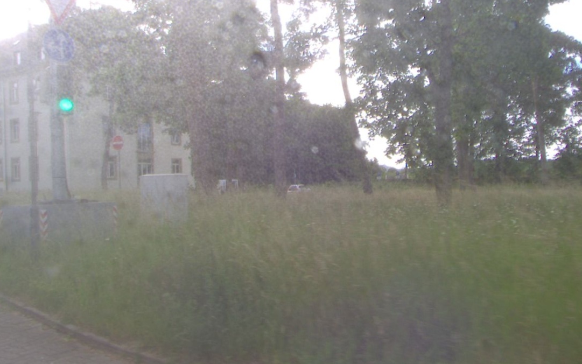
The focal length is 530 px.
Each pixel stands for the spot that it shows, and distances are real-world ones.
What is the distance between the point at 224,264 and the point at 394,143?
1584 cm

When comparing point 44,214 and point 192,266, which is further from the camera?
point 44,214

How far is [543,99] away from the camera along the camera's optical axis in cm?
4086

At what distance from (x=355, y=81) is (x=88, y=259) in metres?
18.4

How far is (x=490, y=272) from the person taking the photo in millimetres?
3664

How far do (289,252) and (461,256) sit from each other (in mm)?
1800

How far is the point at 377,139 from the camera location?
18.6 meters

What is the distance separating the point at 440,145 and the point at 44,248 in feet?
45.2

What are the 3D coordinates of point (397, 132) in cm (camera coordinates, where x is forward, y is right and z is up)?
(1890, 385, 170)

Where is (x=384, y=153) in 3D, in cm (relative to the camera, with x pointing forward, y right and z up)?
(2010, 360, 104)

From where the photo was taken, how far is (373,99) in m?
18.9

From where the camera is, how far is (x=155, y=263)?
18.0 feet

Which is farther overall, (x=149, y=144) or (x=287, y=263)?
(x=149, y=144)

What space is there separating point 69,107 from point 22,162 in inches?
1834

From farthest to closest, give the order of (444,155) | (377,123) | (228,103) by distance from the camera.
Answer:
1. (228,103)
2. (377,123)
3. (444,155)

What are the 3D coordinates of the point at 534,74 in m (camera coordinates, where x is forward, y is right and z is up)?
(18.23, 8.61, 3.64)

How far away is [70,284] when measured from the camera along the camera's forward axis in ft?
19.5

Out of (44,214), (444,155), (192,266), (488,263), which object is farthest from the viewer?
(444,155)

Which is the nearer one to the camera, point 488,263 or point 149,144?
point 488,263

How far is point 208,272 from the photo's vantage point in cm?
470

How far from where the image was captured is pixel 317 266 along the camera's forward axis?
4.39m

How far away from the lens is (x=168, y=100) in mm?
13303

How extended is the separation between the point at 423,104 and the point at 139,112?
13550mm
